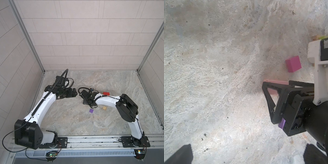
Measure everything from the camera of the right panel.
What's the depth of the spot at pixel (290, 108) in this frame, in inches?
7.7 inches from the camera.
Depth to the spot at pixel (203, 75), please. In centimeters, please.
The spot at pixel (203, 75) sits about 24.2 centimeters away.
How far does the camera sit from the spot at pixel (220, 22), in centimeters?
The spot at pixel (220, 22) sits about 24.8 centimeters away.
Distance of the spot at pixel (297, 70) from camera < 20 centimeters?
no
